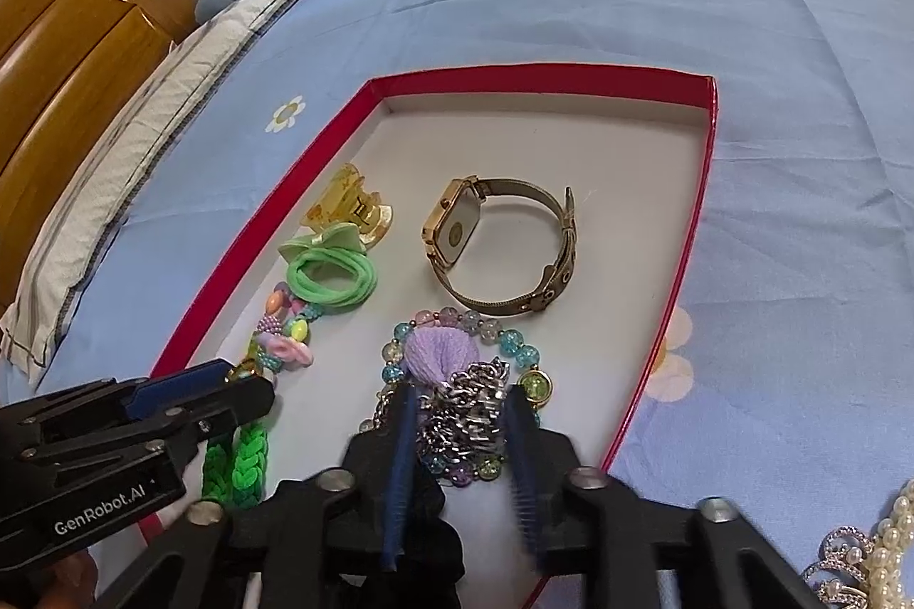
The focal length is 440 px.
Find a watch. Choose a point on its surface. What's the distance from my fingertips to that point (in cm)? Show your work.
Where the fingertips would meet: pixel (457, 404), depth ≈ 12.9 cm
Watch: pixel (453, 217), depth ≈ 17.6 cm
Ahead = object depth - fingertip depth = 17.6 - 12.9 = 4.7 cm
Right of the fingertips ≈ -0.1 cm
Down from the fingertips ≈ -6.3 cm
Straight-line distance = √(ahead² + right² + down²) = √(4.7² + (-0.1)² + (-6.3)²) = 7.9 cm
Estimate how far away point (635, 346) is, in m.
0.133
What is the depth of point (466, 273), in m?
0.179
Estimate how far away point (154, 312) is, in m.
0.278
